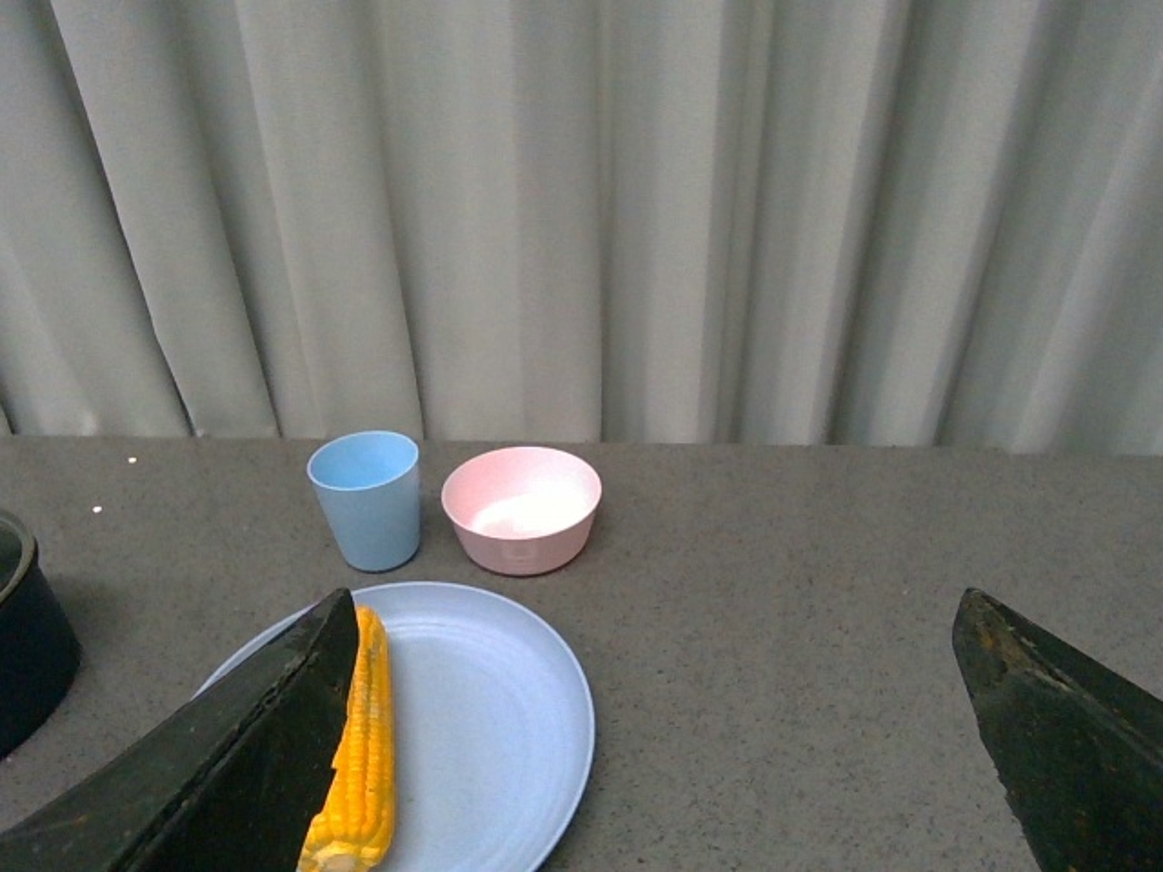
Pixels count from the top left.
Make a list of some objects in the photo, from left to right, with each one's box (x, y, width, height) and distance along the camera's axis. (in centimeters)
- black pot: [0, 510, 80, 248], 41.5 cm
- gray curtain: [0, 0, 1163, 452], 59.6 cm
- blue cup: [307, 431, 113, 141], 54.7 cm
- light blue plate: [353, 581, 241, 291], 41.7 cm
- pink bowl: [442, 447, 159, 129], 59.0 cm

